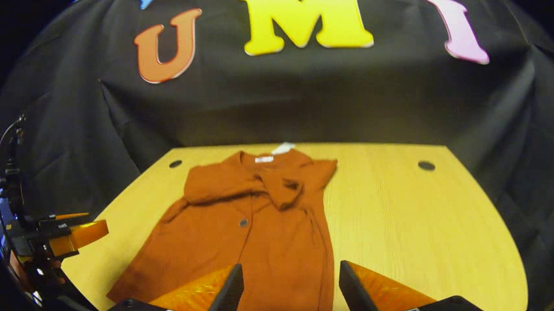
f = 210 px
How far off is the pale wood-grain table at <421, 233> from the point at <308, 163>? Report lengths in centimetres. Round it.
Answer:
approximately 35 cm
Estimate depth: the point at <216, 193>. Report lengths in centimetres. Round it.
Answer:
approximately 45 cm
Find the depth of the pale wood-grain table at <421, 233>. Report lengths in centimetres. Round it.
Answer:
approximately 29 cm
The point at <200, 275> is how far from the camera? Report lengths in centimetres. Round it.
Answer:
approximately 27 cm
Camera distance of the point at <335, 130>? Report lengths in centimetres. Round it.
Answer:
approximately 65 cm
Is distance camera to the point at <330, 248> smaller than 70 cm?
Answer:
yes
